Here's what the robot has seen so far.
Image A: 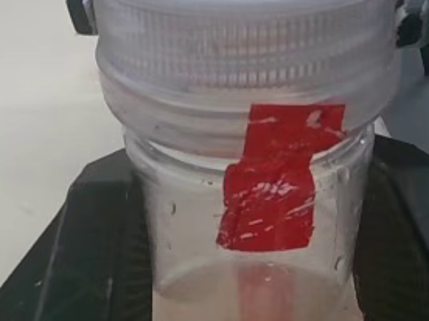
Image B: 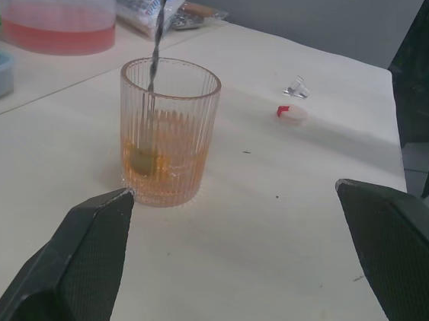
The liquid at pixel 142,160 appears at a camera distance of eight inches.
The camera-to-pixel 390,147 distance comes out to fifteen inches.
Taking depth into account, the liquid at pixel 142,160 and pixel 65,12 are twelve inches apart.
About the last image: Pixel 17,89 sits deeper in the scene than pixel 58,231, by ten inches.
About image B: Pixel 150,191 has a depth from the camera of nine inches.
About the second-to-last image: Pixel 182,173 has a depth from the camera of three inches.
